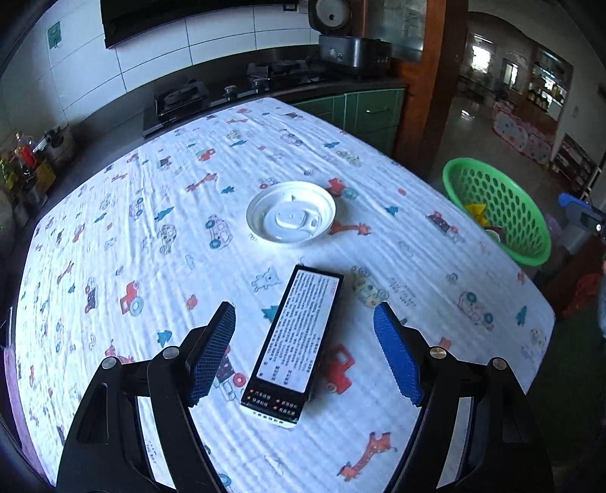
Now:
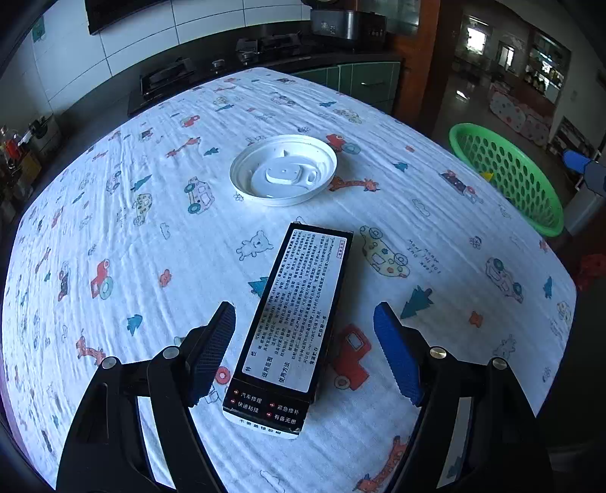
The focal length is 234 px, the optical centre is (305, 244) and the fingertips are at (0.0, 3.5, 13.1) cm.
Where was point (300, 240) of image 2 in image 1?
[303, 279]
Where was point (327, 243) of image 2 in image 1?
[323, 282]
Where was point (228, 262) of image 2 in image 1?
[245, 293]
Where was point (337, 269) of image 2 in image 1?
[330, 303]
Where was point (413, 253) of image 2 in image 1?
[394, 289]
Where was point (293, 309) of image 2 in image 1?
[296, 332]
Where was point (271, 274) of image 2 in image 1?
[280, 305]
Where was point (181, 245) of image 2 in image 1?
[205, 275]
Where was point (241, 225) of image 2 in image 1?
[255, 262]
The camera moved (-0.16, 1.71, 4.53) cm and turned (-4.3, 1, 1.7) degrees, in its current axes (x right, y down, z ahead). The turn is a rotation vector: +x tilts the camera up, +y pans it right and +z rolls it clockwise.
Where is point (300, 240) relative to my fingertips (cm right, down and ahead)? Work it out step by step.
Match in image 1: (303, 279)
Lens distortion: small
With the camera's turn undone = (303, 279) rotated by (4.3, -1, -1.7) degrees = (300, 261)
Disparity in y = 261 - 240 = 21 px
Pixels from centre = 261 - 244 = 17 px
Depth = (focal length * move down - pixels from centre * move ahead) / disparity = (234 * 1.71 - 17 * 4.53) / 21 = (400.14 - 77.01) / 21 = 323.13 / 21 = 15.4 cm
Right of the camera = (x - centre x) * depth / focal length = (300 - 305) * 15.4 / 234 = -0.3 cm
Down from the camera = (y - centre y) * depth / focal length = (240 - 244) * 15.4 / 234 = -0.3 cm
Offset = (right, down, depth) - fingertips = (-0.3, -0.3, 15.4) - (0.0, 3.5, 13.1) = (-0.3, -3.8, 2.3) cm
Is that point where the fingertips would close? no
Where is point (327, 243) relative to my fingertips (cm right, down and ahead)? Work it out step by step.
Match in image 1: (323, 282)
Lens distortion: small
With the camera's turn undone = (323, 282) rotated by (4.3, -1, -1.7) degrees = (320, 264)
Disparity in y = 264 - 243 = 21 px
Pixels from centre = 264 - 244 = 20 px
Depth = (focal length * move down - pixels from centre * move ahead) / disparity = (234 * 1.71 - 20 * 4.53) / 21 = (400.14 - 90.6) / 21 = 309.54 / 21 = 14.7 cm
Right of the camera = (x - centre x) * depth / focal length = (327 - 305) * 14.7 / 234 = 1.4 cm
Down from the camera = (y - centre y) * depth / focal length = (243 - 244) * 14.7 / 234 = -0.1 cm
Offset = (right, down, depth) - fingertips = (1.4, -0.1, 14.7) - (0.0, 3.5, 13.1) = (1.4, -3.6, 1.6) cm
Is that point where the fingertips would close? no
